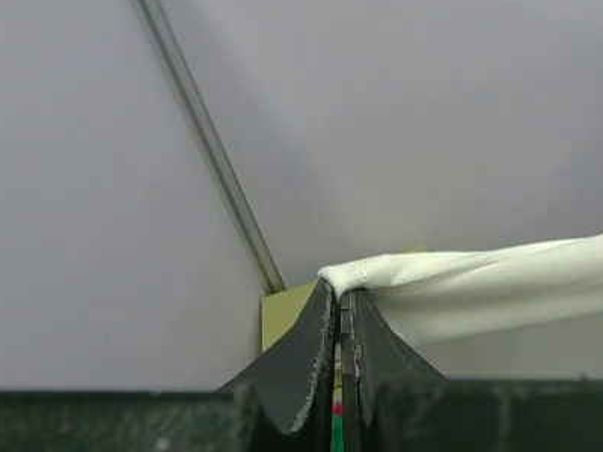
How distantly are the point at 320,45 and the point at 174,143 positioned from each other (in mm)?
241

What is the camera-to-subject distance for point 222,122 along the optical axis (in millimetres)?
886

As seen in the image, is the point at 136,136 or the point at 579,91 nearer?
the point at 136,136

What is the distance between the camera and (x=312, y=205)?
0.932 m

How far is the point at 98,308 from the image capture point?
565mm

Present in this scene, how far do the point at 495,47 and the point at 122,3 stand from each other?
0.494 meters

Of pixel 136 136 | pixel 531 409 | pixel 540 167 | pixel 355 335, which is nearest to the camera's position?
pixel 531 409

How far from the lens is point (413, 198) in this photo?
35.67 inches

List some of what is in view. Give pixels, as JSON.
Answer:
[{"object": "cloth", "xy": [596, 264]}]

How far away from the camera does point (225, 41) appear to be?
32.73 inches

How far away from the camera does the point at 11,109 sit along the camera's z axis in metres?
0.534

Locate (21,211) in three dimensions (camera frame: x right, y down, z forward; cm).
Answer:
(-23.0, -1.2, 50.9)

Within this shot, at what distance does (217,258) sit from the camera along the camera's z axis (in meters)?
0.846

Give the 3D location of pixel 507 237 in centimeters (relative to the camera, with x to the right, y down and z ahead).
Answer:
(32.8, 1.8, 91.9)

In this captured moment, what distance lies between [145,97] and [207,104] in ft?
0.434

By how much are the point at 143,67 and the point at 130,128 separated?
4.58 inches

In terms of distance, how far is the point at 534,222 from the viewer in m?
0.901

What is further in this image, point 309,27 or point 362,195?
point 362,195
